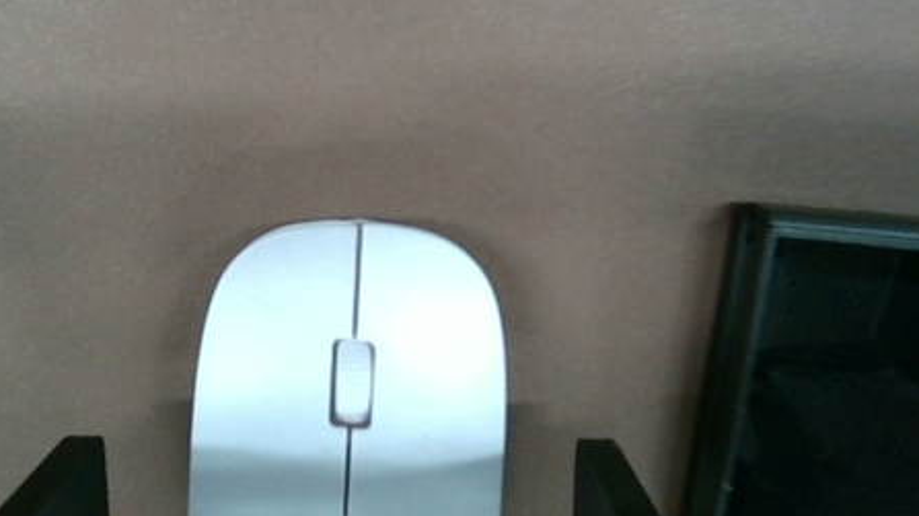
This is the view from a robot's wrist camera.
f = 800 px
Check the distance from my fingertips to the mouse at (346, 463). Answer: 3.1 centimeters.
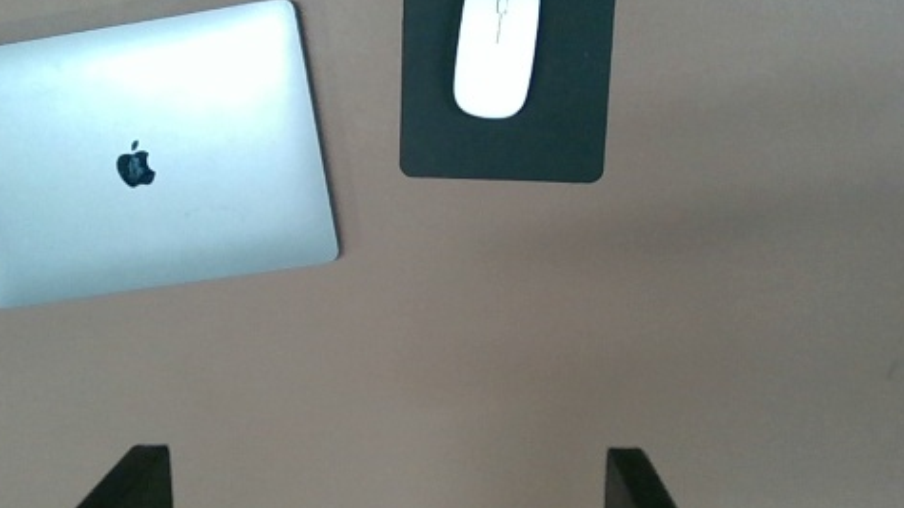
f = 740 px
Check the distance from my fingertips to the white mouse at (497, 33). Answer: 43.9 centimeters.
